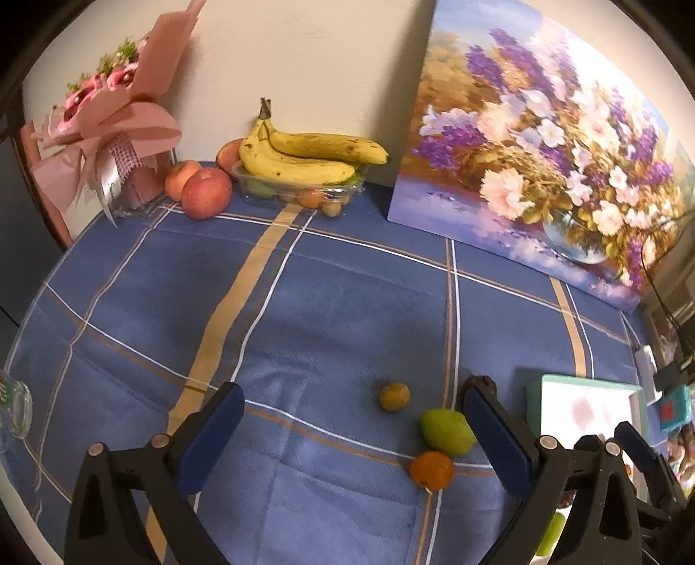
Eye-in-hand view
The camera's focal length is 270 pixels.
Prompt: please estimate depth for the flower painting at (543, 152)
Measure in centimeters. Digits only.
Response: 23.9

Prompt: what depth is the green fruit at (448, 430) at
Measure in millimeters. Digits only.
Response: 183

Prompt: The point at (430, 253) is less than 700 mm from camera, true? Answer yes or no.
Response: Yes.

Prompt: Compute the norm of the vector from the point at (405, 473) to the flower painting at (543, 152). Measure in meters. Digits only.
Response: 0.402

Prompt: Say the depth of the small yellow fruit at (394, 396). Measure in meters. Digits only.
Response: 0.208

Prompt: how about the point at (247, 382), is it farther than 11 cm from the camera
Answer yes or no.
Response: Yes.

